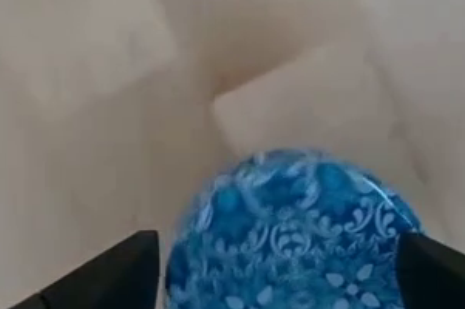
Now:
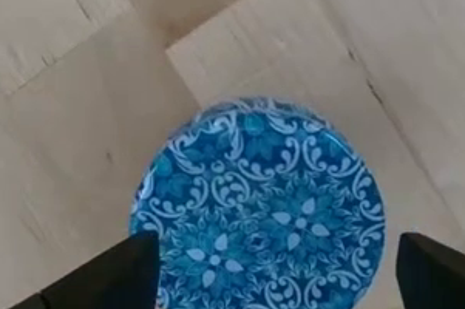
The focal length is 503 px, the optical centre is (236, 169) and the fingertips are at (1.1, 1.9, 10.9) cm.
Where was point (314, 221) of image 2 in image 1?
[366, 289]
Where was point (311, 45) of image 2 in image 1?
[361, 114]
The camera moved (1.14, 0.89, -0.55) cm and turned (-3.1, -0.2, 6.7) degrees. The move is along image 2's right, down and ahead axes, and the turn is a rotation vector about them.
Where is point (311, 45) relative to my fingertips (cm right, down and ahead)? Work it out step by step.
In image 1: (361, 114)
Lens distortion: small
With the camera's turn undone = (361, 114) rotated by (3.1, 0.2, -6.7) degrees = (355, 72)
Parallax in x = 355 - 311 = 44 px
Pixels from centre = 355 - 236 = 119 px
Depth = (focal length · move right - pixels from centre · move ahead) / parallax = (503 · 1.14 - 119 · (-0.55)) / 44 = (573.42 - (-65.45)) / 44 = 638.87 / 44 = 14.5 cm
Right of the camera = (x - centre x) · depth / focal length = (311 - 236) · 14.5 / 503 = 2.2 cm
Down from the camera = (y - centre y) · depth / focal length = (45 - 169) · 14.5 / 503 = -3.6 cm
From the fingertips = (right, down, depth) - fingertips = (2.2, -3.6, 14.5) - (1.1, 1.9, 10.9) = (1.1, -5.5, 3.6) cm
Between the fingers? no
